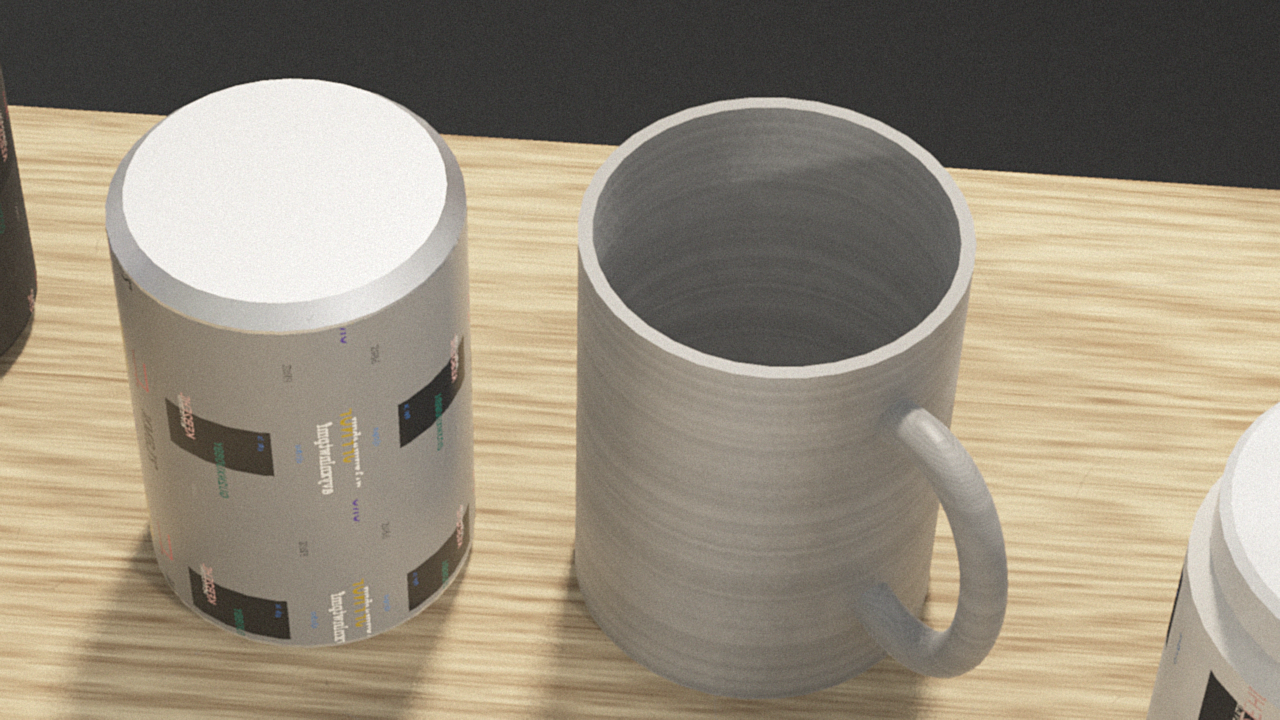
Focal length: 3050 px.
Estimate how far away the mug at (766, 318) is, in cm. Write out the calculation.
Actual size ≈ 13.2 cm
Edge pixels: (745, 99), (804, 694)
Apparent size = √((804 - 745)² + (694 - 99)²) = 598 px
Distance = focal length × actual size / apparent size = 3050 × 13.2 / 598 = 67.3 cm
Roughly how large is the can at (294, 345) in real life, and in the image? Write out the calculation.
Actual size ≈ 12.6 cm
Edge pixels: (277, 80), (315, 647)
Apparent size = √((315 - 277)² + (647 - 80)²) = 568 px
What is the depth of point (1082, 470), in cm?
72.3
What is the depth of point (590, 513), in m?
0.666
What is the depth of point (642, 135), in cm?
64.5
